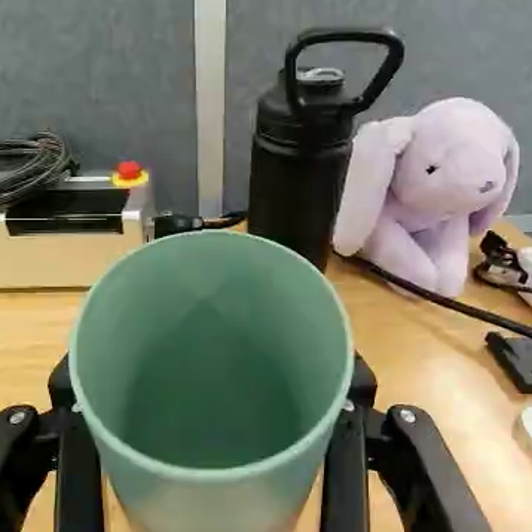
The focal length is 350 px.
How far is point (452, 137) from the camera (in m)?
0.343
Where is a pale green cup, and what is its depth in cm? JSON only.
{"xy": [210, 346], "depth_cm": 15.1}
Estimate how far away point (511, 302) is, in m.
0.412
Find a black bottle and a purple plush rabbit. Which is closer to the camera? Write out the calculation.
Black bottle: pixel (306, 113), depth: about 21.4 cm
Purple plush rabbit: pixel (431, 176), depth: about 35.7 cm
Compare the depths: 21.4 < 35.7
Closer to the camera: black bottle
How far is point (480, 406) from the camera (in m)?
0.307
